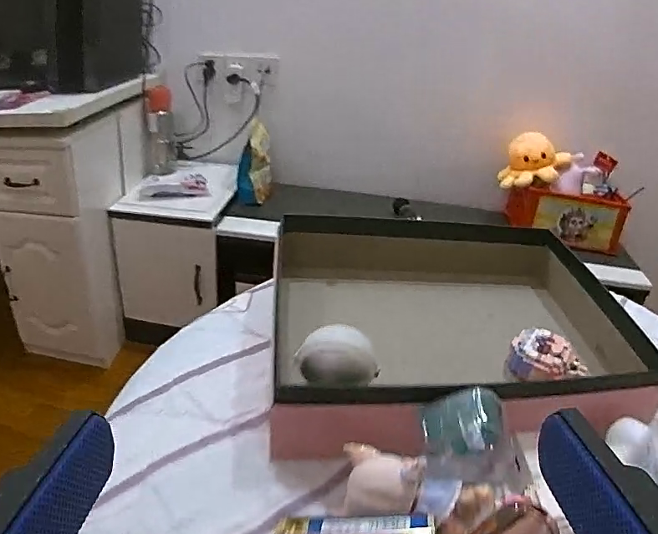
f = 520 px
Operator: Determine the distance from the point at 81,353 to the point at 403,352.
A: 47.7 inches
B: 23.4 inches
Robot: A
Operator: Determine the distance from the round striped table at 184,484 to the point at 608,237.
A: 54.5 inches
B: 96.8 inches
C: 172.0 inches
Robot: A
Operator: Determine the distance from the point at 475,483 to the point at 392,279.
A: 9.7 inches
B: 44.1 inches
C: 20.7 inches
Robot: A
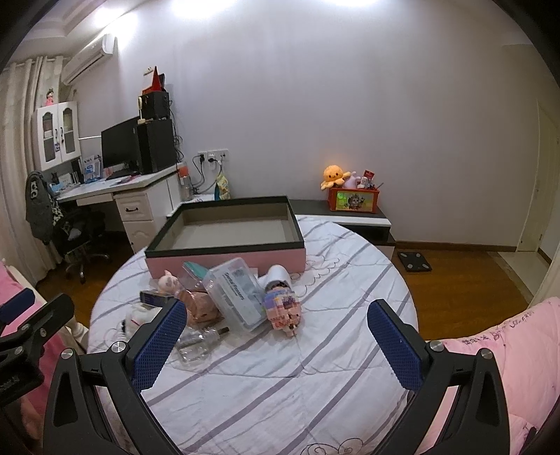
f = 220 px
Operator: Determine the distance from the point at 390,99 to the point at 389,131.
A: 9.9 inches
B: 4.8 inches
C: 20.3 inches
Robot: A
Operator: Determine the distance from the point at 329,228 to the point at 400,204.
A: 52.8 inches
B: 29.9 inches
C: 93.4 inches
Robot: A
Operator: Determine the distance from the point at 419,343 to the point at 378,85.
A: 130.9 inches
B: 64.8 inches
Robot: B
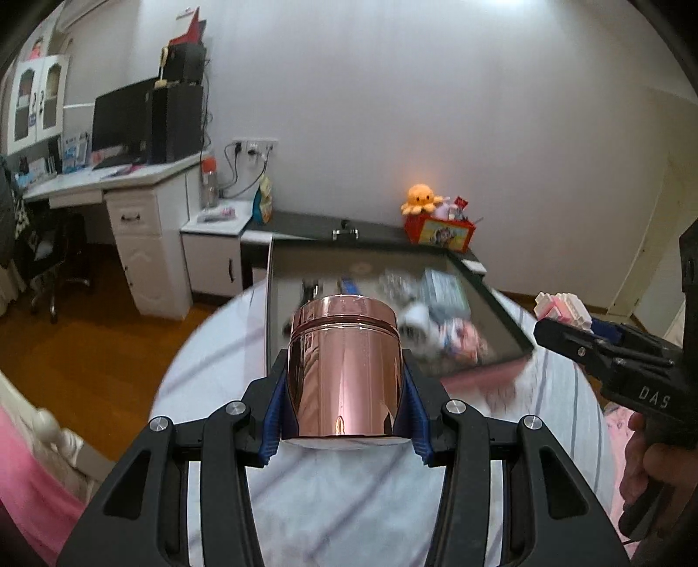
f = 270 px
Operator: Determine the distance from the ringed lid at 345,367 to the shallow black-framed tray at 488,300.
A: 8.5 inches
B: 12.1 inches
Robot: B
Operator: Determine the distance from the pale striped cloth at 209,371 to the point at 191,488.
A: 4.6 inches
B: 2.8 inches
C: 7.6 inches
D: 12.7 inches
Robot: A
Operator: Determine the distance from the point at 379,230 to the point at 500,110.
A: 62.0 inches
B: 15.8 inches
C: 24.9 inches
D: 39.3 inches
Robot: D
